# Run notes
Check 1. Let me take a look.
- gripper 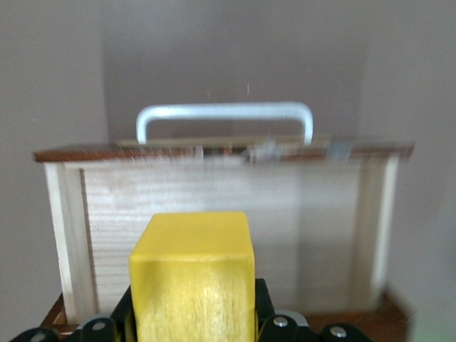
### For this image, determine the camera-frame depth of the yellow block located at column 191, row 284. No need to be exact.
122 millimetres

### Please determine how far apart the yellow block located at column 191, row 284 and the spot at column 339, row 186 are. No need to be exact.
271 millimetres

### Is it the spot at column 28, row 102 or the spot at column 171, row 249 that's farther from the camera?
the spot at column 28, row 102

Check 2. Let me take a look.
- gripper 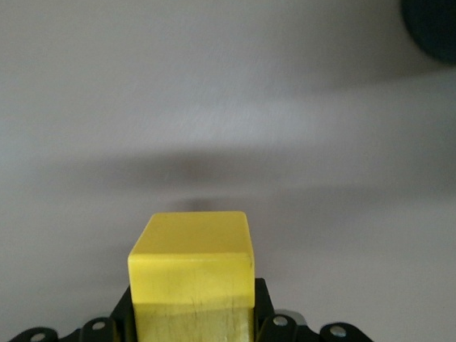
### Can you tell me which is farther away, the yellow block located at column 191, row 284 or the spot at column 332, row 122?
the spot at column 332, row 122

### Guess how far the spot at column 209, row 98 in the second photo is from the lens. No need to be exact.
250 millimetres

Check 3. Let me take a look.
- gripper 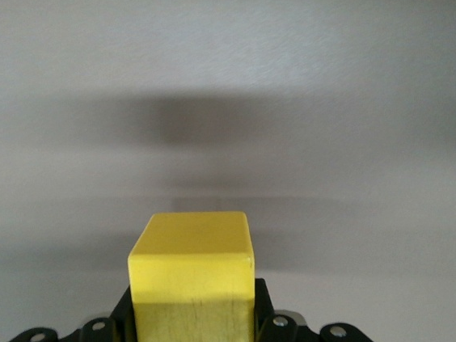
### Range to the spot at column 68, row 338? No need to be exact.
111 millimetres

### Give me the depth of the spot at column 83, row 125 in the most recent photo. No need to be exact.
193 millimetres

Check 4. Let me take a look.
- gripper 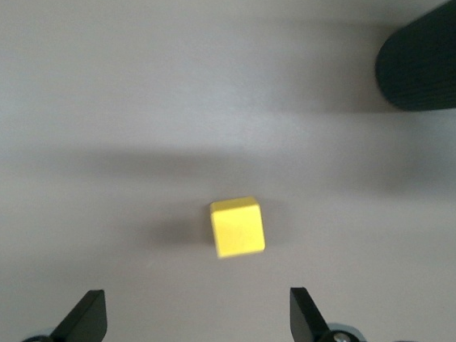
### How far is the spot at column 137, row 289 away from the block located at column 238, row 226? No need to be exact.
157 millimetres

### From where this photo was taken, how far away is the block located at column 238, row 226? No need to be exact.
323 millimetres

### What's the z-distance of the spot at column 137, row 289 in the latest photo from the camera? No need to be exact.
374 millimetres

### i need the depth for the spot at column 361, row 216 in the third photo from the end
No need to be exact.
259 millimetres

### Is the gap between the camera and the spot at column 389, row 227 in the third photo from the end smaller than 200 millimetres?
no

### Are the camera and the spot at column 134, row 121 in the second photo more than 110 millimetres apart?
yes

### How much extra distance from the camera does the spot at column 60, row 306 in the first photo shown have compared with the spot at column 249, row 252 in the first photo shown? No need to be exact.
186 millimetres

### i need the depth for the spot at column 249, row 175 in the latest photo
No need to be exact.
366 millimetres

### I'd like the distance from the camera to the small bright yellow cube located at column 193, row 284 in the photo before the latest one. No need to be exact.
122 millimetres

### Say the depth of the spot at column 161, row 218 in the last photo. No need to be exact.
366 millimetres

